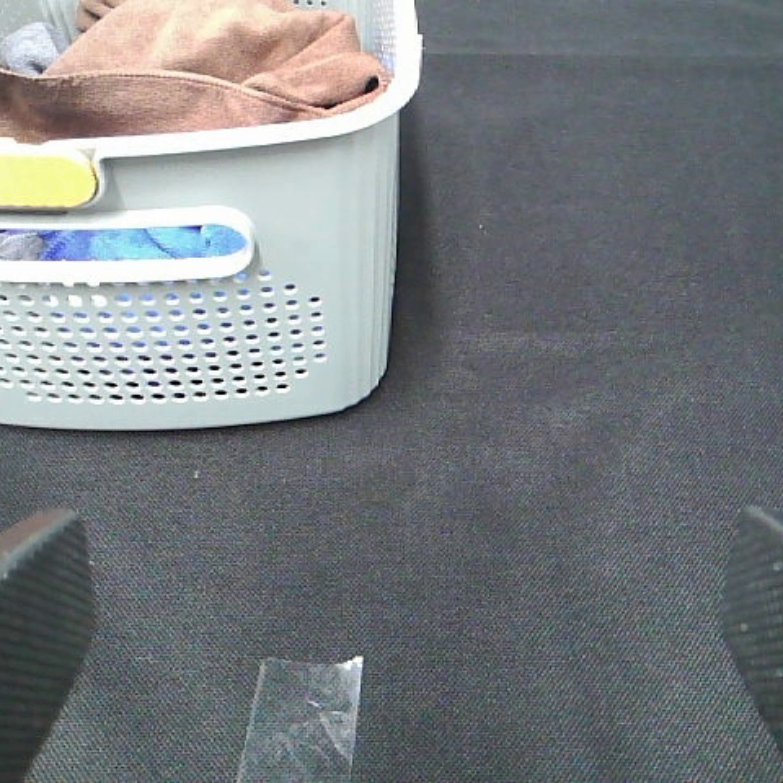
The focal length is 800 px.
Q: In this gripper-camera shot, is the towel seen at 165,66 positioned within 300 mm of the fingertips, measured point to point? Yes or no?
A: No.
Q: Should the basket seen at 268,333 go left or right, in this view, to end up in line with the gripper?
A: Right.
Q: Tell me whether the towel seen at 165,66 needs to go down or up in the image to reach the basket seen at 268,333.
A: Down.
